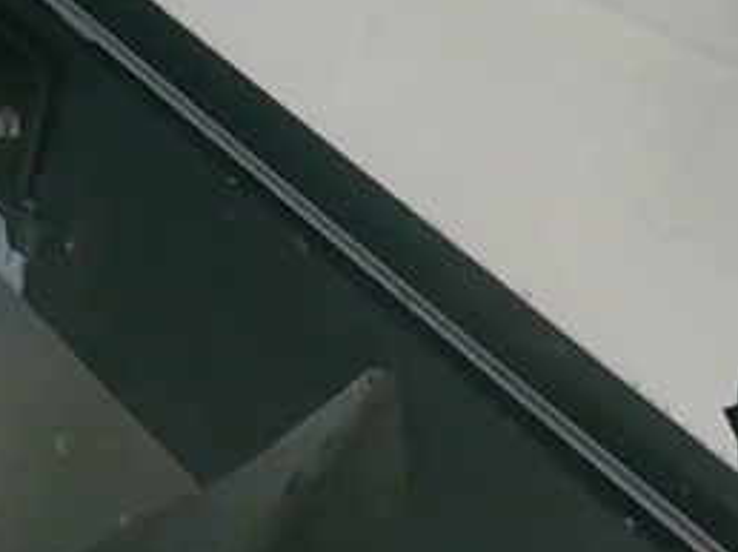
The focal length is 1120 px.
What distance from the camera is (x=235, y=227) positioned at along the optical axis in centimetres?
42.5

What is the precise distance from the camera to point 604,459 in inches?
13.17

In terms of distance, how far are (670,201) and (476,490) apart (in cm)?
12.5

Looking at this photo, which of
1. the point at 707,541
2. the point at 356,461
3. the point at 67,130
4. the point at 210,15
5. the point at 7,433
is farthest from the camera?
the point at 7,433

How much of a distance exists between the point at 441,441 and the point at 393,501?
0.24 meters

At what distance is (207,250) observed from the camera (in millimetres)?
440

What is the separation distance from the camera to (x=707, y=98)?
281 millimetres

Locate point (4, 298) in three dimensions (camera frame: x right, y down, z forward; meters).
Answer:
(-0.165, 0.010, 0.555)

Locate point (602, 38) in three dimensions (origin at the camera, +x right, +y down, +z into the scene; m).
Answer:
(0.064, -0.065, 0.299)

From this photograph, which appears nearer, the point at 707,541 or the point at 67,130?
the point at 707,541

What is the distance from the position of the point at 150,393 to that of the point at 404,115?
191mm

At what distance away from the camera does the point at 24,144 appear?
0.50 meters

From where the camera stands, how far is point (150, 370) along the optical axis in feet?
1.58

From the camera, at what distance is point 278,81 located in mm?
395

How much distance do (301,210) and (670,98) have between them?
156mm

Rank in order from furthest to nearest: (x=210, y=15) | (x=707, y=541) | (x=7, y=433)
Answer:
1. (x=7, y=433)
2. (x=210, y=15)
3. (x=707, y=541)

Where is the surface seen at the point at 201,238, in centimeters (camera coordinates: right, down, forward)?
(-6.1, -1.4, 44.0)

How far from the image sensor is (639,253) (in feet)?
1.01

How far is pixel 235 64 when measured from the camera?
16.06 inches

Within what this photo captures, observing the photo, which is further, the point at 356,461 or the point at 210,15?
the point at 210,15

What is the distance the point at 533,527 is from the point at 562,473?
0.03 metres

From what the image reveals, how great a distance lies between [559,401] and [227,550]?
0.864 ft
